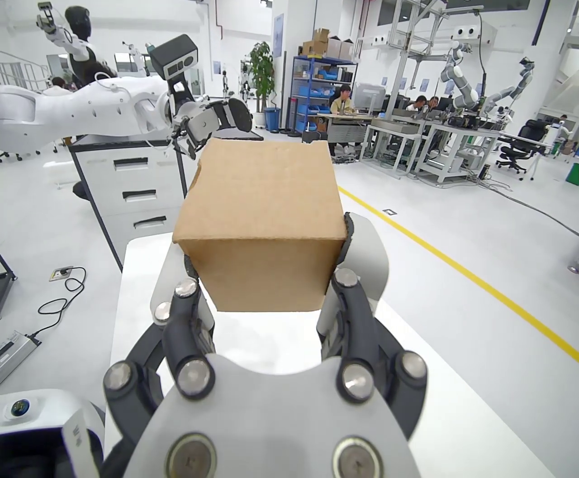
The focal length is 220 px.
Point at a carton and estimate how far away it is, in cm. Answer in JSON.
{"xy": [259, 218], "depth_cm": 10.1}
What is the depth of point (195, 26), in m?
4.630
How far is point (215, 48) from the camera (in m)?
4.982
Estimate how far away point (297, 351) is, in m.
0.430
